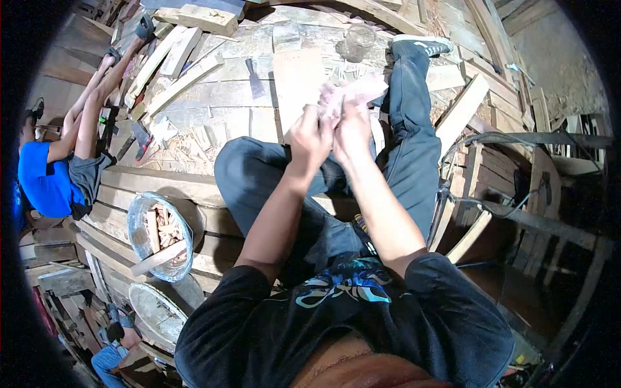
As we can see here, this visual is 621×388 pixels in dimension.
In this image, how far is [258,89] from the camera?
62.1 cm

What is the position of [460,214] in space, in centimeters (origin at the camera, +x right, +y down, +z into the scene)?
(60.7, 10.1, 68.1)

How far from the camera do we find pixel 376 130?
0.568 meters

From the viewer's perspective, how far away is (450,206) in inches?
27.41

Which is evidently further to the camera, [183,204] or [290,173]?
[183,204]

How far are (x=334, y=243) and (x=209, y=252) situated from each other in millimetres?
438

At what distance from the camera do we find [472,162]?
2.146ft

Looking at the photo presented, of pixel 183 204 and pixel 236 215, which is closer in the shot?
pixel 236 215

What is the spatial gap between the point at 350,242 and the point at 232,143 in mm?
342

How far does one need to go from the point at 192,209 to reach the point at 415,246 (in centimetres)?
59.7

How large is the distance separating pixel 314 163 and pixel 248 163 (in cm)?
14.8

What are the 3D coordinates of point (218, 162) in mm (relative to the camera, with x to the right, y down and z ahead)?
(-221, -62, 400)

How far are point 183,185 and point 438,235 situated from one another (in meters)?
0.987

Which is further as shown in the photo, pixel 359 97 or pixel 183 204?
pixel 183 204

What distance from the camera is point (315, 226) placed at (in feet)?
1.456

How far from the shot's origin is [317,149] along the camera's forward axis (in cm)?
32.8

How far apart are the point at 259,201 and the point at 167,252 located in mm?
324

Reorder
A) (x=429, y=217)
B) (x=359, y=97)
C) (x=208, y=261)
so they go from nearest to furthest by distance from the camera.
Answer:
(x=359, y=97) < (x=429, y=217) < (x=208, y=261)

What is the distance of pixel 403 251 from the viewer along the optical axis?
32.9 cm

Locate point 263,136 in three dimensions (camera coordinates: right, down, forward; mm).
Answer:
(-187, -189, 652)

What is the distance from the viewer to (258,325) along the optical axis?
0.193 m

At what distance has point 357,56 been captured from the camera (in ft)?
2.002

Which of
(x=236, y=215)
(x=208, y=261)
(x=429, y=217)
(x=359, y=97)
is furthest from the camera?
(x=208, y=261)
